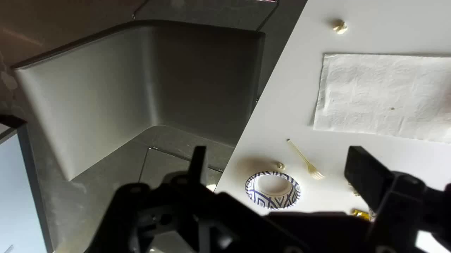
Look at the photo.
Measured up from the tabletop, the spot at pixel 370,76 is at 0 cm.
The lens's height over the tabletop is 52 cm.
